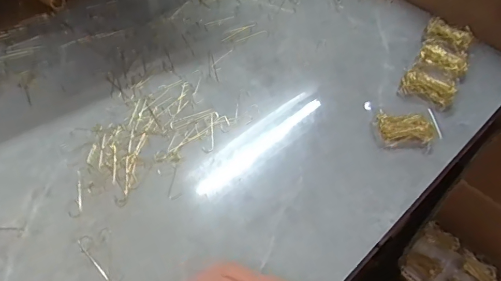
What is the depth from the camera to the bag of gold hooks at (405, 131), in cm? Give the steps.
Edges: (372, 127), (439, 135)
True span across the view: about 8.7 cm
Apparent span = sqrt((439 - 372)^2 + (135 - 127)^2) = 67 px
Focal length: about 390 px
Depth = focal length * true span / apparent span = 390 * 8.7 / 67 = 50.6 cm
